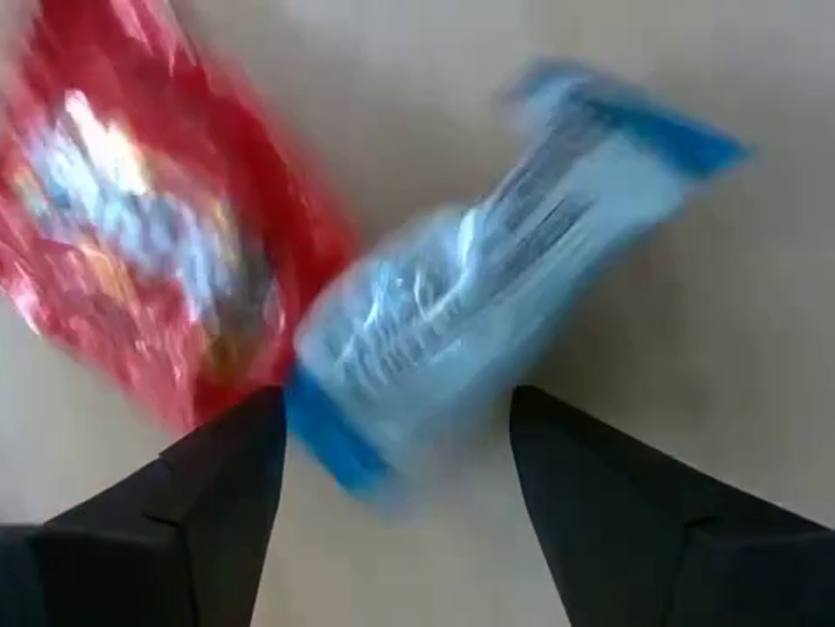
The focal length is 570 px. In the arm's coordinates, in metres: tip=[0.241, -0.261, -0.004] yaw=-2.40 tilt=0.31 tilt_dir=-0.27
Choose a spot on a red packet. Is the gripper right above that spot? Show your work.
Red packet: pixel (126, 262)
Going straight down, the gripper lands at: (405, 416)
Error right in the image ≈ -0.055 m
Error up in the image ≈ 0.030 m
Image right, in the arm's axes = (cos(yaw), sin(yaw)) = (cos(-2.40), sin(-2.40)) = (-0.737, -0.675)
Image up, in the arm's axes = (-sin(yaw), cos(yaw)) = (0.675, -0.737)
Move = error right × image right + error up × image up = -0.055 × (-0.737, -0.675) + 0.030 × (0.675, -0.737) = (0.061, 0.015) m
Goal = tip + move = (0.241, -0.261) + (0.061, 0.015) = (0.302, -0.246) m
Distance to move = √(0.061² + 0.015²) = 0.063 m
Lined up (within 0.02 m)? 0.063 ≥ 0.02, so no
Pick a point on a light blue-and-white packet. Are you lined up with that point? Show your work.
Light blue-and-white packet: pixel (489, 296)
Going straight down, the gripper lands at: (405, 416)
Error right in the image ≈ 0.014 m
Error up in the image ≈ 0.024 m
Image right, in the arm's axes = (cos(yaw), sin(yaw)) = (cos(-2.40), sin(-2.40)) = (-0.737, -0.675)
Image up, in the arm's axes = (-sin(yaw), cos(yaw)) = (0.675, -0.737)
Move = error right × image right + error up × image up = 0.014 × (-0.737, -0.675) + 0.024 × (0.675, -0.737) = (0.006, -0.027) m
Goal = tip + move = (0.241, -0.261) + (0.006, -0.027) = (0.247, -0.288) m
Distance to move = √(0.006² + (-0.027)²) = 0.028 m
Lined up (within 0.02 m)? 0.028 ≥ 0.02, so no
